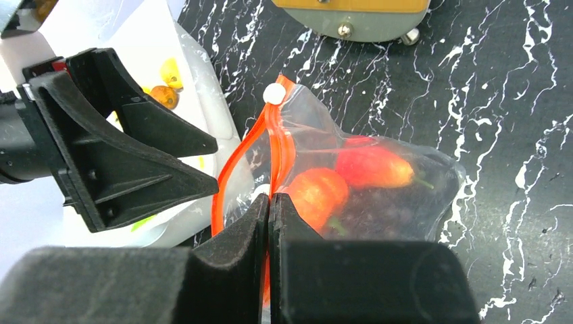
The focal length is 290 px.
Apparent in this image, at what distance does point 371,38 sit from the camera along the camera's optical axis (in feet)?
1.378

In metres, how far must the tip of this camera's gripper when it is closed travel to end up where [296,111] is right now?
0.092

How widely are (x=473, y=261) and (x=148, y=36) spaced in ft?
2.149

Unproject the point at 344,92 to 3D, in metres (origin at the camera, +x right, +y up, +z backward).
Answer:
(0.091, 0.113, -0.458)

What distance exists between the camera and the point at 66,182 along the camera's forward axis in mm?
170

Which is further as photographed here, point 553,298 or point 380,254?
point 553,298

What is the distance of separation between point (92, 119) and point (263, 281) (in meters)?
0.134

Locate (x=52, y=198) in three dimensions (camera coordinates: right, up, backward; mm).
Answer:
(-537, -76, -664)

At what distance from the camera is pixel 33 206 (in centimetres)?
63.8

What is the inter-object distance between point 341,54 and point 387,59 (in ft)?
0.251

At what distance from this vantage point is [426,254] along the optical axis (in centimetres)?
3.3

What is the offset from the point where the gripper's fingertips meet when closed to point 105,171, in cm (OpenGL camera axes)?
(-10.7, 1.3, -3.6)

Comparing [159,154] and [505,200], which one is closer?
[159,154]

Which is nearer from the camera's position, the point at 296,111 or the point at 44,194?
the point at 296,111

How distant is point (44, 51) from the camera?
7.44 inches

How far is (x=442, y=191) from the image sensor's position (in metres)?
0.357

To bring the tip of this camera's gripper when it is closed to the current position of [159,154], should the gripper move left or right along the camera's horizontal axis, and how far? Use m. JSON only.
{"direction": "left", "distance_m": 0.076}

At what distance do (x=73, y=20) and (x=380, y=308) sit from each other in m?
0.788

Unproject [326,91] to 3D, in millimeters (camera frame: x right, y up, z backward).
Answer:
(64, 119, -476)

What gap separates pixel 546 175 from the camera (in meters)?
0.316

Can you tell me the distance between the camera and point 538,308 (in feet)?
0.964

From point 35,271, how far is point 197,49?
57.3 cm

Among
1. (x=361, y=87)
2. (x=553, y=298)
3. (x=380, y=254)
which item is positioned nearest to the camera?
(x=380, y=254)

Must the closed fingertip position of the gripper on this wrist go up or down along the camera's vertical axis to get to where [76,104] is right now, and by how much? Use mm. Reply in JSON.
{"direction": "up", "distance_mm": 50}

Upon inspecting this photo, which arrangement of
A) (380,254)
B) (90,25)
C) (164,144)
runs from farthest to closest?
1. (90,25)
2. (164,144)
3. (380,254)

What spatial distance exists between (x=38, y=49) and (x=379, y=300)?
0.799ft

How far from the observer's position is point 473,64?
379 millimetres
